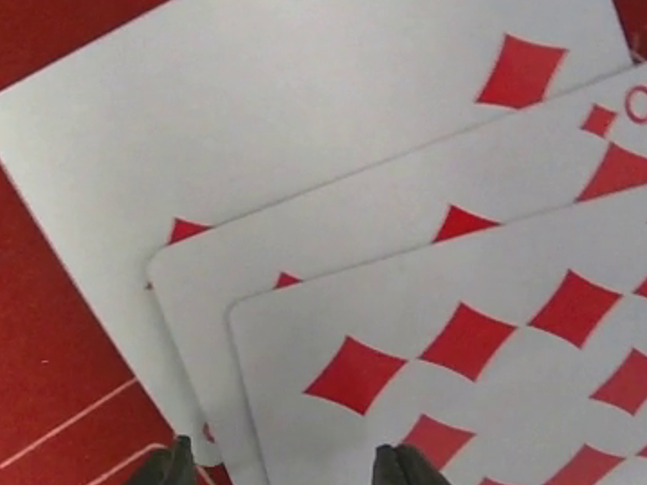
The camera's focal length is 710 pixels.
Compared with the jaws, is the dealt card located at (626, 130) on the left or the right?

right

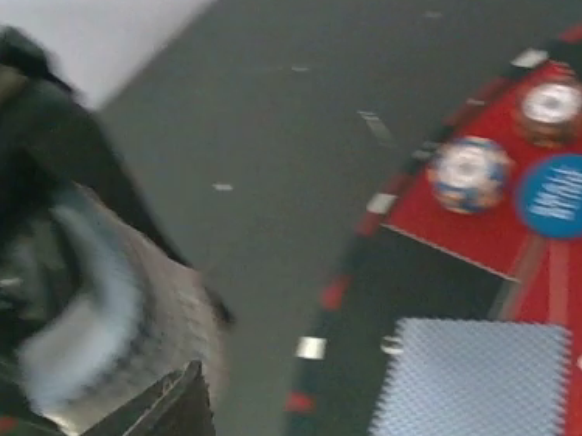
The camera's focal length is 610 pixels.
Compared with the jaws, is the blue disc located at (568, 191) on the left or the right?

right

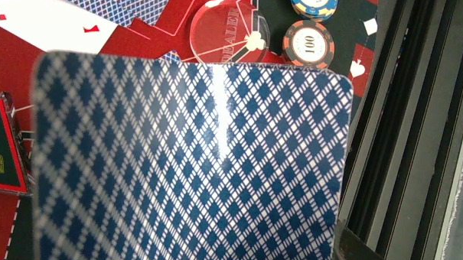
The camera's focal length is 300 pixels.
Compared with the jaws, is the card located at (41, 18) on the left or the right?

left

